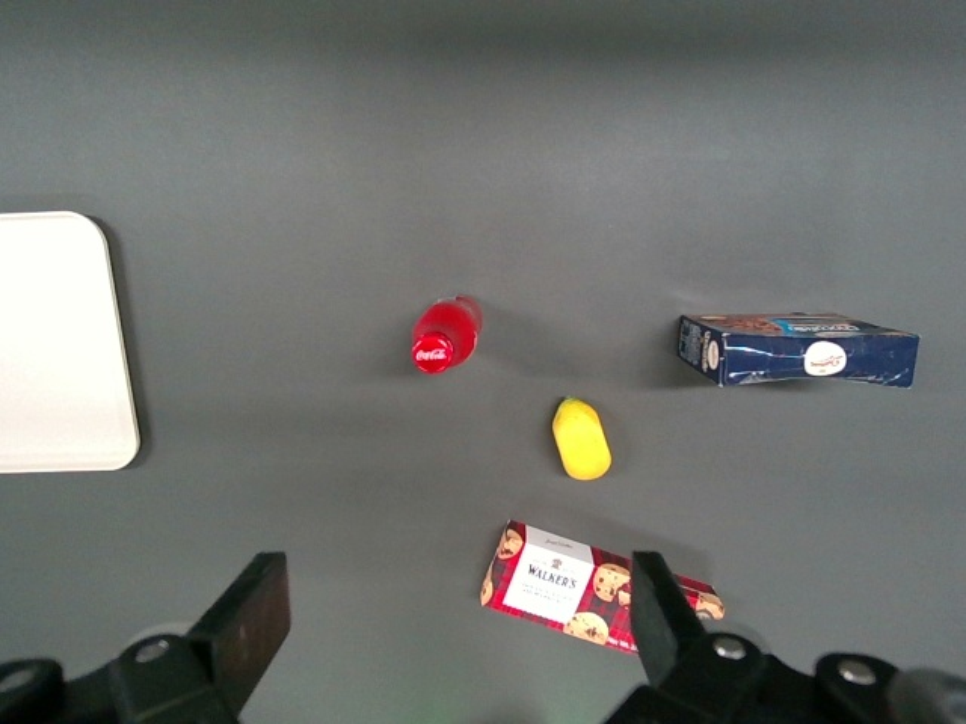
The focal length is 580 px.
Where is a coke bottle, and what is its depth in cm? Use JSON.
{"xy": [447, 328], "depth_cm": 42.3}
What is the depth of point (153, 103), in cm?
54.4
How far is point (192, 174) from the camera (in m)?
0.556
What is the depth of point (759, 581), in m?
0.620
